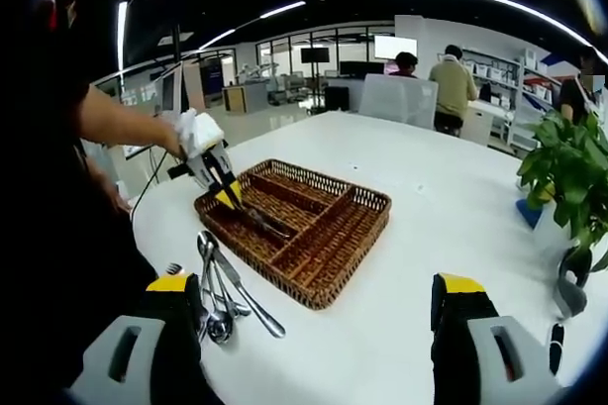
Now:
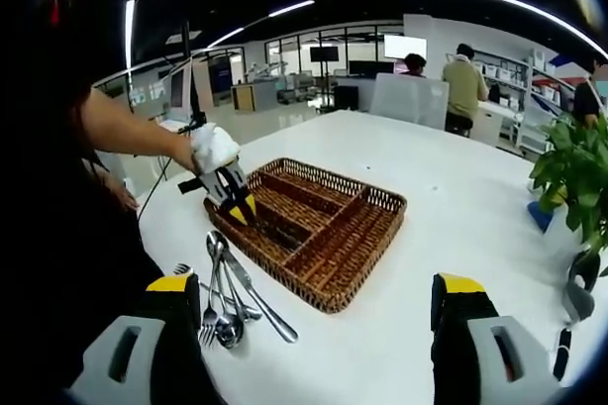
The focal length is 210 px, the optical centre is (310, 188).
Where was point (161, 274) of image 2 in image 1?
[156, 274]
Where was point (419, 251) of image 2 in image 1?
[404, 248]
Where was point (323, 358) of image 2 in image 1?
[310, 353]
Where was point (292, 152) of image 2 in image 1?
[280, 154]
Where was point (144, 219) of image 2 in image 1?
[136, 220]
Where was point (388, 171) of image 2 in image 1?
[375, 171]
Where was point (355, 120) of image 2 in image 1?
[345, 120]
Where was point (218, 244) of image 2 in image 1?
[208, 243]
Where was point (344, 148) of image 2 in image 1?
[332, 148]
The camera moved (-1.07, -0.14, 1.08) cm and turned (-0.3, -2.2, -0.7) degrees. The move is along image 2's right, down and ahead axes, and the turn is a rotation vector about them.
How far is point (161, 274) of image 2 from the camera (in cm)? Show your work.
Same point in image 1: (156, 274)
Lens distortion: too large to triangulate
Depth ≈ 30.0 cm
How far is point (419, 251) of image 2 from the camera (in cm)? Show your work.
Same point in image 1: (404, 248)
Lens distortion: too large to triangulate
Depth ≈ 32.3 cm
